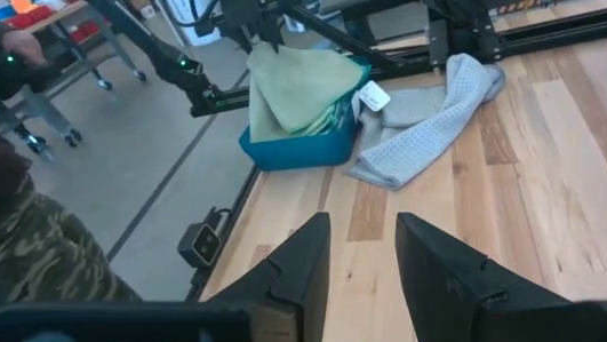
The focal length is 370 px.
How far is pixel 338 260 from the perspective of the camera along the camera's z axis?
17.84 inches

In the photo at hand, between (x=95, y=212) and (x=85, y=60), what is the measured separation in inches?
88.84

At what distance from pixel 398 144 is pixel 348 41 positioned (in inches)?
11.31

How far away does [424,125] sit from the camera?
0.53 meters

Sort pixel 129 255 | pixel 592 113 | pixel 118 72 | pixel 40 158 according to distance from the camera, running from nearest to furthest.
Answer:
1. pixel 592 113
2. pixel 129 255
3. pixel 40 158
4. pixel 118 72

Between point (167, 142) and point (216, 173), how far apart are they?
0.84 meters

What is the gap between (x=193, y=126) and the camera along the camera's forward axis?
3.08 m

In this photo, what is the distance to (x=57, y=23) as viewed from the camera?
3.77 meters

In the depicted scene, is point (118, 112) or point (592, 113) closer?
point (592, 113)

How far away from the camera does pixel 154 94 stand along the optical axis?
3979mm

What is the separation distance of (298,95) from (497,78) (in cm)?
32.8

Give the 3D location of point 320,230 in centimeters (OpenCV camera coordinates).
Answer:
(0.4, 1.5, 9.1)

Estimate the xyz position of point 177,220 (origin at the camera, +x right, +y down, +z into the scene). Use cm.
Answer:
(-71.2, 27.9, 216.3)

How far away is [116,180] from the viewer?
110.66 inches

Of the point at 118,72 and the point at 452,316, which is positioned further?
the point at 118,72

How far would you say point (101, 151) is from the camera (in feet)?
10.88

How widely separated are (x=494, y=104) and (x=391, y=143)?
18.6cm

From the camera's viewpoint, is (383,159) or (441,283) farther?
(383,159)

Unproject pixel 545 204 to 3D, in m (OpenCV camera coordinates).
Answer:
(0.275, 0.038, 0.403)

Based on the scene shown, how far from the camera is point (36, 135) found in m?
3.68

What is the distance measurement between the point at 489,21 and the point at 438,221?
1.476 feet

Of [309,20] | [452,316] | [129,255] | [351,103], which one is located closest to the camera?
[452,316]

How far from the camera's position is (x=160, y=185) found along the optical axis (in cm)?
253.3
